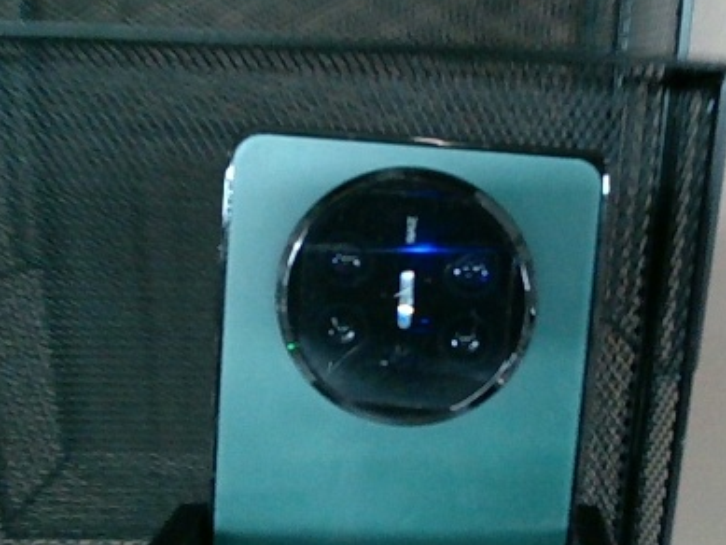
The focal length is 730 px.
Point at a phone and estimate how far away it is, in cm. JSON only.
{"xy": [404, 437], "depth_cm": 14.1}
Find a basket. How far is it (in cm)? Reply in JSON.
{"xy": [64, 99], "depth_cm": 30.9}
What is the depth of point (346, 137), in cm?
13.6
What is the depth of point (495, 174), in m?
0.137
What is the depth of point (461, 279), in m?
0.136
